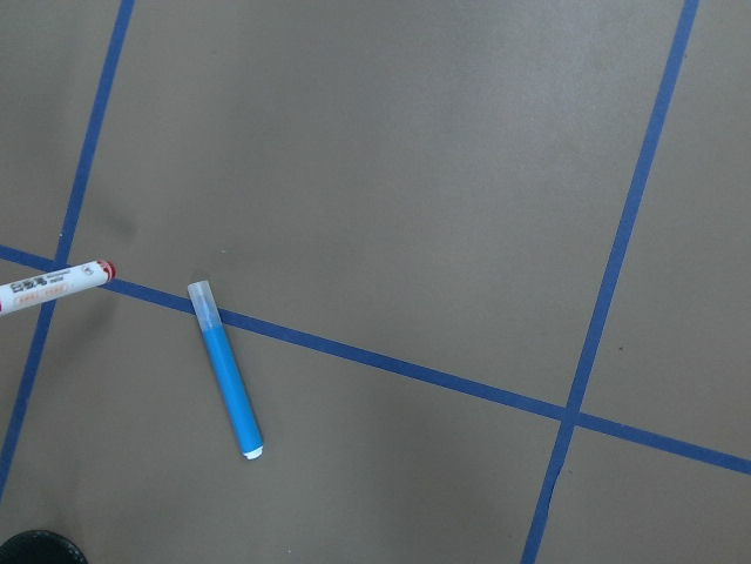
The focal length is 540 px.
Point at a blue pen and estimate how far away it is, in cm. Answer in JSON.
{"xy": [200, 290], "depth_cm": 39.3}
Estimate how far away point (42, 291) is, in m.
0.296
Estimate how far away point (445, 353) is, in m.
0.396
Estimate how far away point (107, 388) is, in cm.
40.6
